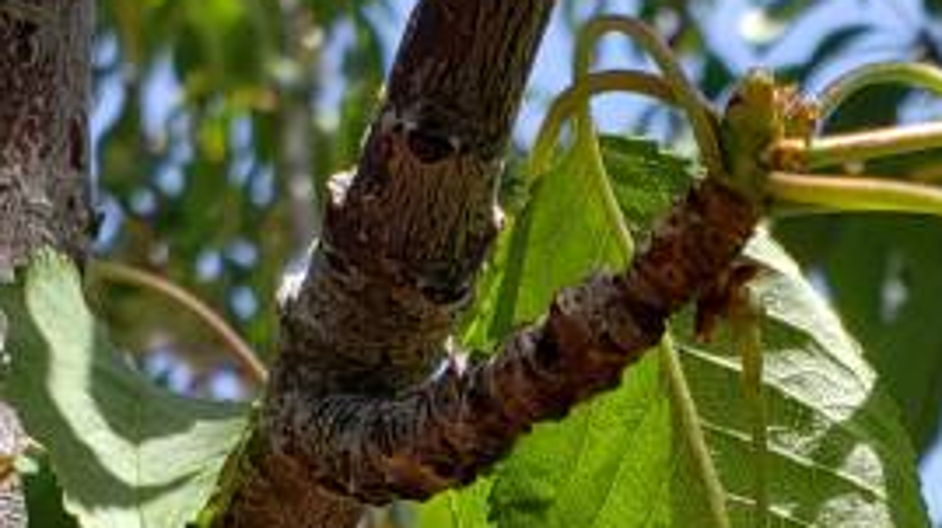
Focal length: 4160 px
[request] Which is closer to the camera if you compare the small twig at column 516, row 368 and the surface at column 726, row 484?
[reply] small twig at column 516, row 368
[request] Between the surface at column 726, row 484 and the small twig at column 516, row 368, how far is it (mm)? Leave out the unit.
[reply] 66
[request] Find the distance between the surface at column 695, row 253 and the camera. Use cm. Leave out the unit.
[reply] 28.9
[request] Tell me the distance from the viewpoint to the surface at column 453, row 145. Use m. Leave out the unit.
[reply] 0.294
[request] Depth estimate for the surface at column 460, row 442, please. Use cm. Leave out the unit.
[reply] 29.2
